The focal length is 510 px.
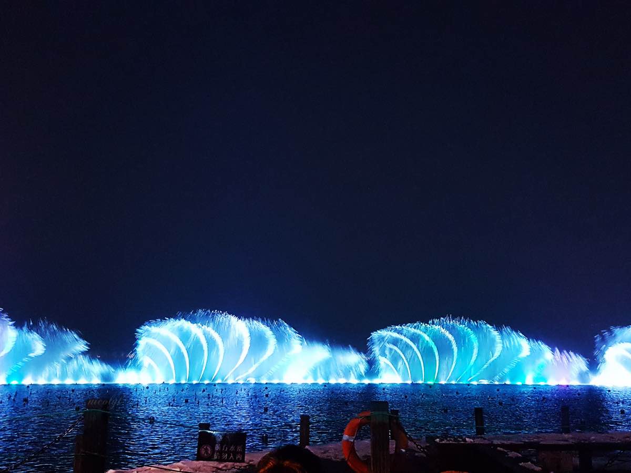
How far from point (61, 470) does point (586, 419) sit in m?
54.4

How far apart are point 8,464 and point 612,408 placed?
75.3 metres

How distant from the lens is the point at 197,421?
52.1 m

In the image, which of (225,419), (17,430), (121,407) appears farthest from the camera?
(121,407)

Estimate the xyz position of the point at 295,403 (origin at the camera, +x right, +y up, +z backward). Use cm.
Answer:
(-302, -2559, -7825)

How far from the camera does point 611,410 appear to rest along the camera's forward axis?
232ft

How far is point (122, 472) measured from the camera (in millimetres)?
18297

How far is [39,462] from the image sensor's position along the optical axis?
30.1 metres

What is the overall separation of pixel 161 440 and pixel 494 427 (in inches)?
1255

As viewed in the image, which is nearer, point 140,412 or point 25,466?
point 25,466

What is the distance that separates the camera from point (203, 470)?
18.1 m

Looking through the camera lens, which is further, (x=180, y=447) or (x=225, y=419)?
(x=225, y=419)

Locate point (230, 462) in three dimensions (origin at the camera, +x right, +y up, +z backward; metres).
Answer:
(-3.25, -8.61, -19.42)

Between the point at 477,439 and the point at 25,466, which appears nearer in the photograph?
the point at 477,439

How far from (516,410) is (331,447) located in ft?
189

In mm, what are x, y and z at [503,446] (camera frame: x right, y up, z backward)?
(7089, -7922, -19250)

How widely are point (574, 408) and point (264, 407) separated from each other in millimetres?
45040

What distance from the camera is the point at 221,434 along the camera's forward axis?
2061 cm

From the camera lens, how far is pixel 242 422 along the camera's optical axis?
51.3 meters

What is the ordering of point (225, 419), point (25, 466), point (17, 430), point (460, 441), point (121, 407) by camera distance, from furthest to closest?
point (121, 407), point (225, 419), point (17, 430), point (25, 466), point (460, 441)

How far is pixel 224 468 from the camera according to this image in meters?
18.5

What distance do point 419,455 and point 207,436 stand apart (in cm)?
836

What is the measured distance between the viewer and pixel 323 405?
73.2m
